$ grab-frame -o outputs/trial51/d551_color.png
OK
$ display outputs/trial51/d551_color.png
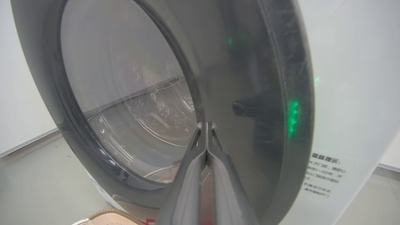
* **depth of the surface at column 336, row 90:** 9.1 centimeters
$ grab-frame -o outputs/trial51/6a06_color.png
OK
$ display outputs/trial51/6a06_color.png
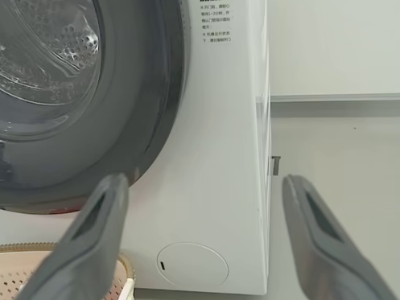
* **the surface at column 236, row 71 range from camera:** 39.7 centimeters
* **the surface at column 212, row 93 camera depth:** 41.4 centimeters
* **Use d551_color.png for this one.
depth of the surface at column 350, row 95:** 8.8 centimeters
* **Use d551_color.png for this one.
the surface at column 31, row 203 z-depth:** 53.0 centimeters
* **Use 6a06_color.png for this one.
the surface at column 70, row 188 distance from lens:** 46.0 centimeters
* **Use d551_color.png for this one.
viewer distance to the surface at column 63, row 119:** 28.9 centimeters
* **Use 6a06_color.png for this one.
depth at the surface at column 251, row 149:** 44.6 centimeters
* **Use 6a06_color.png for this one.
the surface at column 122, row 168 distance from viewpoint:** 42.9 centimeters
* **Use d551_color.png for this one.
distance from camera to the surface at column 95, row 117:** 30.1 centimeters
